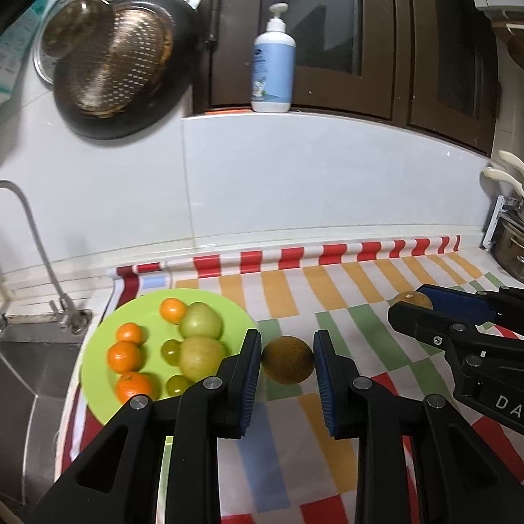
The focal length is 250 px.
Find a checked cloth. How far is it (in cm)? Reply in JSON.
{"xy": [370, 290], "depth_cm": 37.4}
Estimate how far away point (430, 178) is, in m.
0.404
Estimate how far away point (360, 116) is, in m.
0.373
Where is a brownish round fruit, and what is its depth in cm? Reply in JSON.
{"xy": [287, 359], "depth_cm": 11.4}
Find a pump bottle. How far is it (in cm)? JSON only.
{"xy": [272, 60], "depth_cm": 24.5}
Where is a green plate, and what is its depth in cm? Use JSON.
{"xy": [100, 387], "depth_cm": 18.7}
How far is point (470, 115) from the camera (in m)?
0.398
